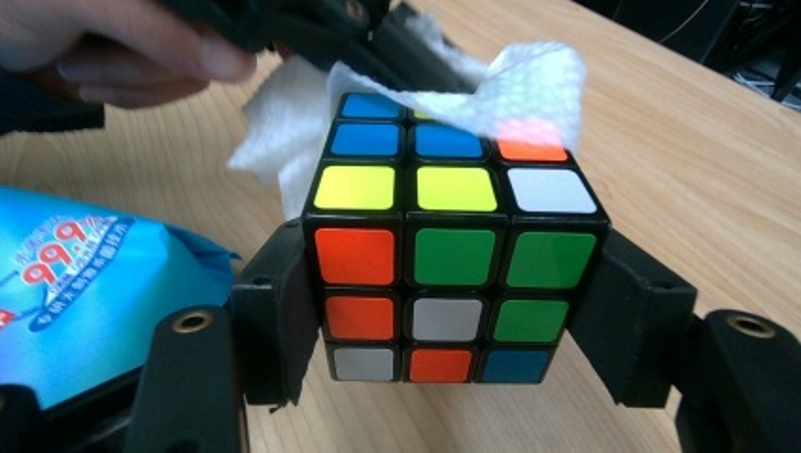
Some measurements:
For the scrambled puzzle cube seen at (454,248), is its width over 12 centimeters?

Nope.

